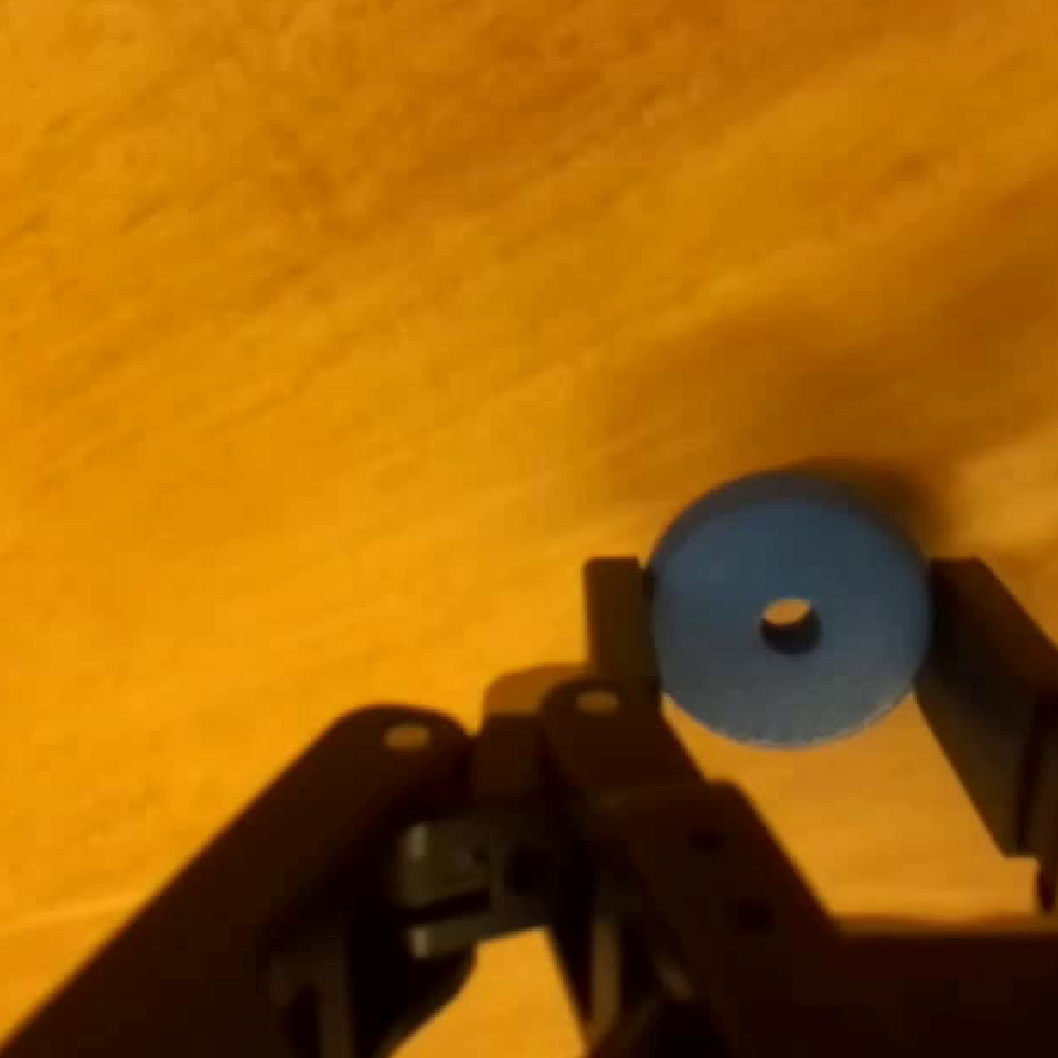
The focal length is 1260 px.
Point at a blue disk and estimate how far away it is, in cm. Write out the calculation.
Position in the image: (790, 606)
Edges: (787, 471), (795, 745)
Apparent span = √((795 − 787)² + (745 − 471)²) = 274 px
Real span ≈ 3.5 cm
Distance = focal length × real span ÷ apparent span = 1260 × 3.5 ÷ 274 = 16.1 cm
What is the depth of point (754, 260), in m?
0.165
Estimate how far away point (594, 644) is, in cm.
14.4
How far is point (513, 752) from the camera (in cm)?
12.4
